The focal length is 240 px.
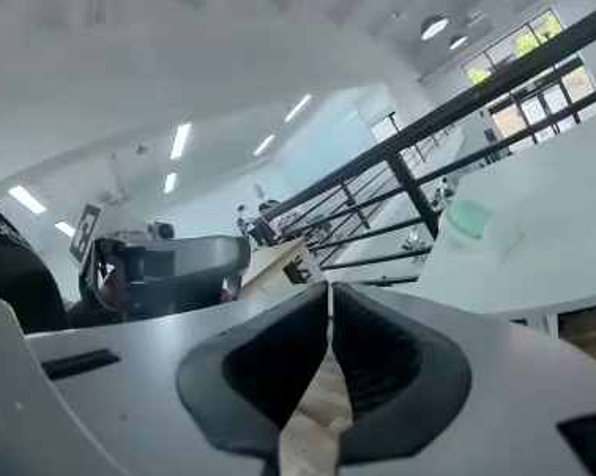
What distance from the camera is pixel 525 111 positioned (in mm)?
3886

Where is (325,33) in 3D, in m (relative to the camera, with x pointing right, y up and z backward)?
(0.426, 3.757, -3.340)

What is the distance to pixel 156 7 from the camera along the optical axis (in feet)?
5.671

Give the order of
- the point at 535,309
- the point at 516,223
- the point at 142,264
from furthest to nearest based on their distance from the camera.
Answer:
the point at 516,223, the point at 535,309, the point at 142,264

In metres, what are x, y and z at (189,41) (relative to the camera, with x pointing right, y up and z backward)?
(-1.356, 2.150, -2.052)

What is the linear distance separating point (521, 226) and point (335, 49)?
4.748m

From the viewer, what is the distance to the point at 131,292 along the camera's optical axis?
179 millimetres

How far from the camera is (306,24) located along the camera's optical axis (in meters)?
3.071

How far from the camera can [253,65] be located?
2.590 meters

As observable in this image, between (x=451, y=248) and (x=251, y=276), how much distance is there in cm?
117.4

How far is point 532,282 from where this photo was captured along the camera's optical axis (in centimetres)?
24.4

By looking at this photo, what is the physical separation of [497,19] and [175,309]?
7.475 metres

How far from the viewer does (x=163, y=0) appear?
1691 millimetres

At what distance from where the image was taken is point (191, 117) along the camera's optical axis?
2.159m

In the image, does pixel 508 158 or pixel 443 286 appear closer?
pixel 443 286

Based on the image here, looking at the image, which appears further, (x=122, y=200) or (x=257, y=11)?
(x=122, y=200)

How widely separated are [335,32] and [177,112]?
3.665 metres

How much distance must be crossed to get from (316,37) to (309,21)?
1.137 ft

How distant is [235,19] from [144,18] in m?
1.277

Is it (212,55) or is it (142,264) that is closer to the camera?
(142,264)

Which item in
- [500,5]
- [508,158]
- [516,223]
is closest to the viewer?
[516,223]

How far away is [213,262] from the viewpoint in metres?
0.170

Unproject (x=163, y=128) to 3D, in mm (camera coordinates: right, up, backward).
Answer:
(-1360, 989, -2037)
